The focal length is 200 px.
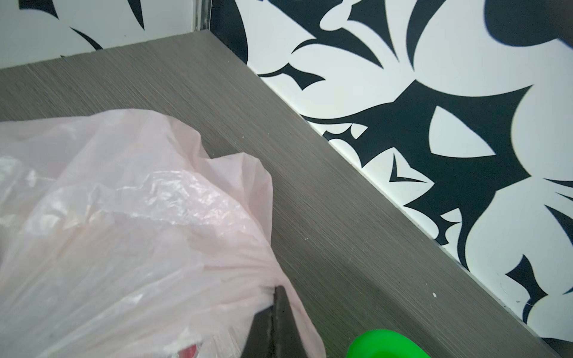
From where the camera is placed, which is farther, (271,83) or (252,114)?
(271,83)

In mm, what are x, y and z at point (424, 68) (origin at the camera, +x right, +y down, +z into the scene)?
(242, -170, 327)

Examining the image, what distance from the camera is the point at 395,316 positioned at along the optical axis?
308 mm

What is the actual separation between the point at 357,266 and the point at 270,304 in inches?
11.58

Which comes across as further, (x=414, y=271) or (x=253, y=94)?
(x=253, y=94)

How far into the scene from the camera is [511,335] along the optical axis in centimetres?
37.1

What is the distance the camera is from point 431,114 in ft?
1.162

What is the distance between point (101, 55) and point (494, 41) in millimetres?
614

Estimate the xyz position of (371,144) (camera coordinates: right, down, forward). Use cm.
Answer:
(20.7, -7.4, 43.7)

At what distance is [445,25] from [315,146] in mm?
258

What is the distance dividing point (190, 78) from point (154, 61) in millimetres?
71

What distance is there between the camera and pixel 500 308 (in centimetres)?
39.3

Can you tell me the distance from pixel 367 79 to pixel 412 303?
1.230 feet

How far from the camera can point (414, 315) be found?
12.63 inches

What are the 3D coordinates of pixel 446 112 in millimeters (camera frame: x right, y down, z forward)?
(289, -108, 340)

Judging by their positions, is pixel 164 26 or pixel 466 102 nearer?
pixel 466 102

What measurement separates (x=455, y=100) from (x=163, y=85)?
1.658ft

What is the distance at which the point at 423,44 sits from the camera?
0.314 meters

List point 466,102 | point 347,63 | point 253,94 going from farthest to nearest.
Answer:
point 253,94 > point 347,63 > point 466,102

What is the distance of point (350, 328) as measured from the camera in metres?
0.276

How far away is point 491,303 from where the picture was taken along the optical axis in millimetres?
391

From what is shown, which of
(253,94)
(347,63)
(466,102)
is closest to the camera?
(466,102)

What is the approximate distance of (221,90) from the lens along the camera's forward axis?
41.7 centimetres
